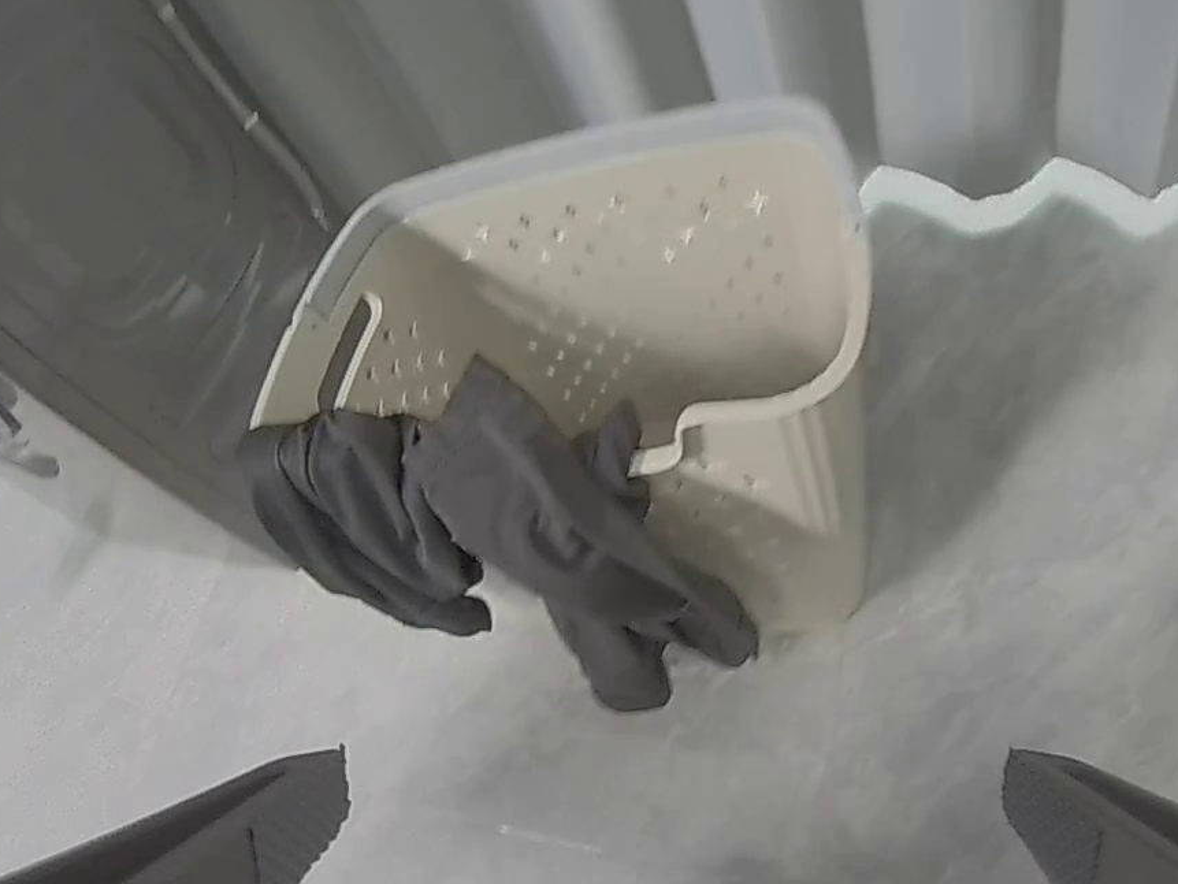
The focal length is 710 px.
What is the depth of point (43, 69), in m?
0.473
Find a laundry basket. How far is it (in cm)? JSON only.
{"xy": [680, 267], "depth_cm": 55.9}
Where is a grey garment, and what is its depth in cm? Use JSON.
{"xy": [535, 508], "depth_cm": 33.7}
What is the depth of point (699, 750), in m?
0.550
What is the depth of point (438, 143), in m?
0.888
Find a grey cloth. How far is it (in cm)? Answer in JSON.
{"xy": [352, 493], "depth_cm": 36.2}
